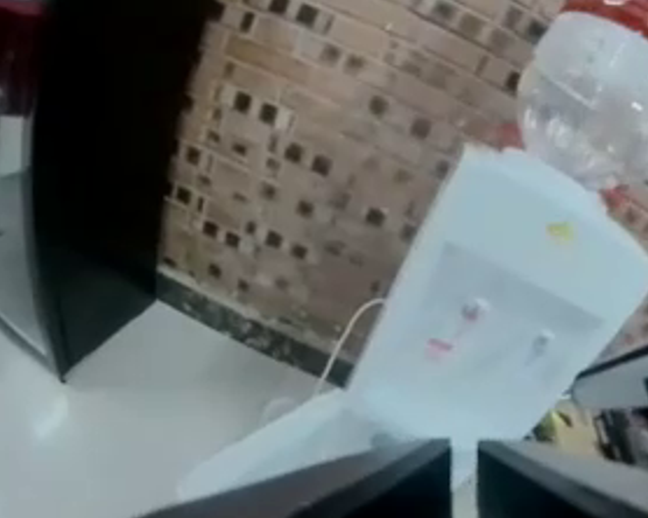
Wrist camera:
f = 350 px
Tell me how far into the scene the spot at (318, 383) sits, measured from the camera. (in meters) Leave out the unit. 1.072
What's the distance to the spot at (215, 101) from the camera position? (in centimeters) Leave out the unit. 86.8
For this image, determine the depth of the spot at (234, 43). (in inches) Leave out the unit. 31.3
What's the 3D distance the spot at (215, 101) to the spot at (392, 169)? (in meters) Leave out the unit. 0.471
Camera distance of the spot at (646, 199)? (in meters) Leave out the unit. 0.578
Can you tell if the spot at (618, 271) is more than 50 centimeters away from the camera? No.
